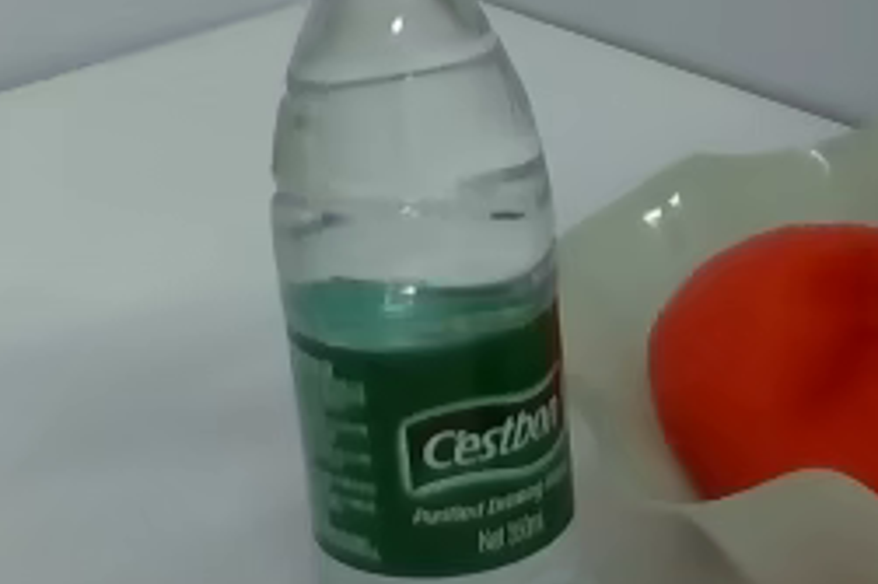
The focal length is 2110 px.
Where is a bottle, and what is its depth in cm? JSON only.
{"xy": [411, 169], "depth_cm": 43.2}
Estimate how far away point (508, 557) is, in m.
0.46
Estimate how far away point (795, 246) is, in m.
0.51
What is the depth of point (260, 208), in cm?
78.6
